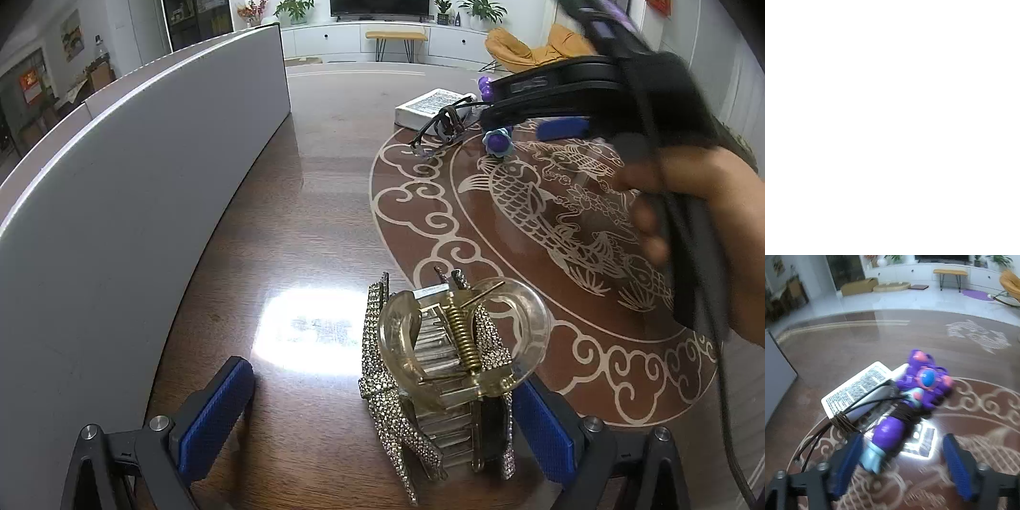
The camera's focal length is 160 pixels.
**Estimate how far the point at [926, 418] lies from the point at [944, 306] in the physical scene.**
174.9 cm.

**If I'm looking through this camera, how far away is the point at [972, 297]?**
167.0 cm.

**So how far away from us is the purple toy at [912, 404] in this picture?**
13.4 cm.

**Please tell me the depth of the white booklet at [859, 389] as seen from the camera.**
16.6 cm.

